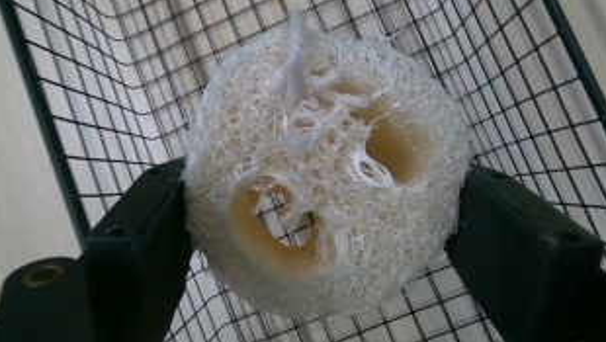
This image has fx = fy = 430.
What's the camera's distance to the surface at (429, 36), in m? The surface at (429, 36) sits about 0.192 metres away.
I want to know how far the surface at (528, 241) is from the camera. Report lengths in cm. Roughly 7.0 centimetres.
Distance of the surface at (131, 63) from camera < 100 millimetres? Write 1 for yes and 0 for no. 0
